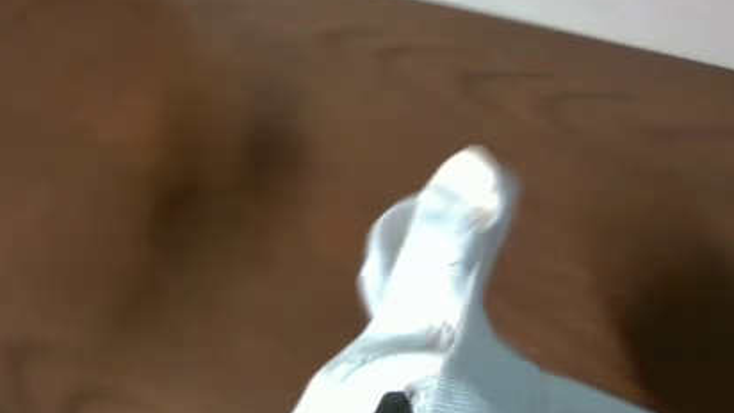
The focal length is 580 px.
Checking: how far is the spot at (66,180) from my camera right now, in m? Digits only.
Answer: 0.689
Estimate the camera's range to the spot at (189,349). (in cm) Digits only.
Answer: 51.2
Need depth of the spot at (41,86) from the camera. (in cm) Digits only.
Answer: 81.7
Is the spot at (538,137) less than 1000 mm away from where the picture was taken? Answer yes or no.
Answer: Yes
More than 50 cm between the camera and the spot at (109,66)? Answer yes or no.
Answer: Yes
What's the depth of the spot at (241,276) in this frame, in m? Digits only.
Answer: 0.543
